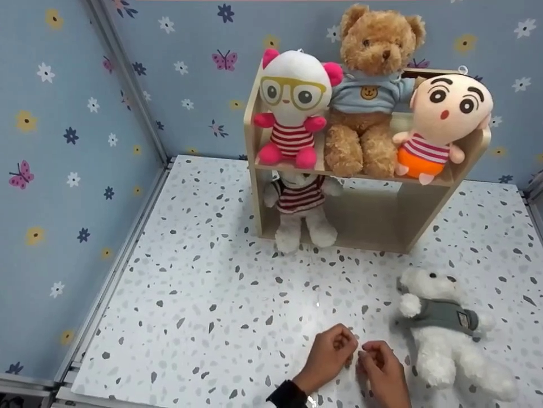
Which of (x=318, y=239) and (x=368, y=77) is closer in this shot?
(x=368, y=77)

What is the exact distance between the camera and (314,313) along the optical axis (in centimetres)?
70.2

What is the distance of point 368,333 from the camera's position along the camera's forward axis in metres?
0.670

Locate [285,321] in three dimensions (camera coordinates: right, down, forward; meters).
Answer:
(0.034, 0.275, 0.696)

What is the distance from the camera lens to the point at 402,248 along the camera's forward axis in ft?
2.586

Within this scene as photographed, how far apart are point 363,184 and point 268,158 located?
1.550 feet

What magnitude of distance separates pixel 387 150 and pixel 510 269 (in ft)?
1.785

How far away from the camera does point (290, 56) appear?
0.477 meters

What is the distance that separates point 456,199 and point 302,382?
69.0cm

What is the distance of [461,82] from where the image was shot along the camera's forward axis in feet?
1.489

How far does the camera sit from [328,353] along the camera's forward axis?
590mm

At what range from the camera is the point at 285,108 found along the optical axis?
0.497m

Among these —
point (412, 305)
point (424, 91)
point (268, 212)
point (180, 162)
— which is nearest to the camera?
point (424, 91)

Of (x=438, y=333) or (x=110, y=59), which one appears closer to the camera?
(x=438, y=333)

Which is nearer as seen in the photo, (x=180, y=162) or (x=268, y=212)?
(x=268, y=212)

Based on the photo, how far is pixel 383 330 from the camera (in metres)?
0.672

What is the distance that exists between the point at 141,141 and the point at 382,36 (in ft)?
2.418

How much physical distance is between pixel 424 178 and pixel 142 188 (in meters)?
0.810

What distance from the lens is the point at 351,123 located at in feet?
1.872

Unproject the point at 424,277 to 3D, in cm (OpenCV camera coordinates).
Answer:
(34.5, 16.5, 66.3)

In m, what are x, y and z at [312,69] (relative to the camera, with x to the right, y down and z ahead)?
(0.065, -0.212, 0.473)

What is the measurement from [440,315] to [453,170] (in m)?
0.300

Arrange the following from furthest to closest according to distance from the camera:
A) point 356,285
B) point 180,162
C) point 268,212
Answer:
1. point 180,162
2. point 268,212
3. point 356,285
